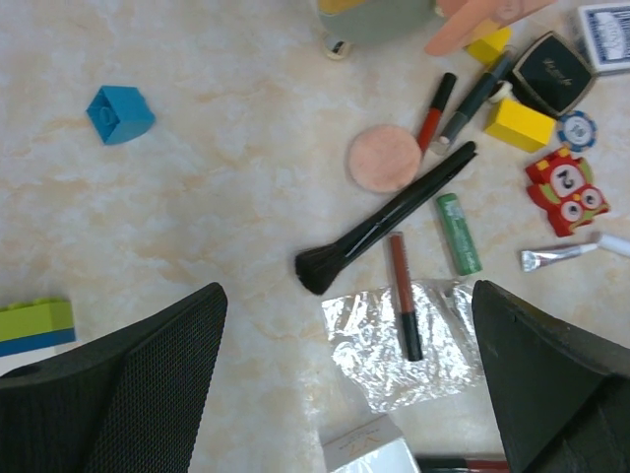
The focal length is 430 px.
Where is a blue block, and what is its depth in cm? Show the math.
Position in the image: (122, 117)
Endpoints: (93, 125), (143, 98)
Apparent span = sqrt((143 - 93)^2 + (125 - 98)^2) = 57 px
Real span ≈ 4.3 cm
Depth = focal length * real span / apparent span = 430 * 4.3 / 57 = 32.4 cm
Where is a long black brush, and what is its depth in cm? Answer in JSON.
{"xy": [322, 261], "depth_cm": 33.1}
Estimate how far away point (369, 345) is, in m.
0.34
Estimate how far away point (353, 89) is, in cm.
36.8
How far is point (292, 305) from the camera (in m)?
0.34
